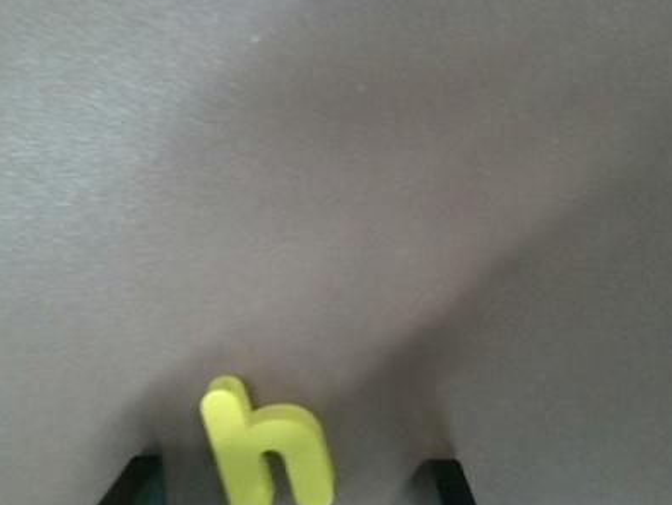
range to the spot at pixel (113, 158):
13.8 cm
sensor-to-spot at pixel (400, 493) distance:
15.3 cm
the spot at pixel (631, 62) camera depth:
12.9 cm
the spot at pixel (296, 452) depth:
14.2 cm
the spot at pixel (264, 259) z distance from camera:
14.1 cm
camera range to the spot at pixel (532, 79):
13.0 cm
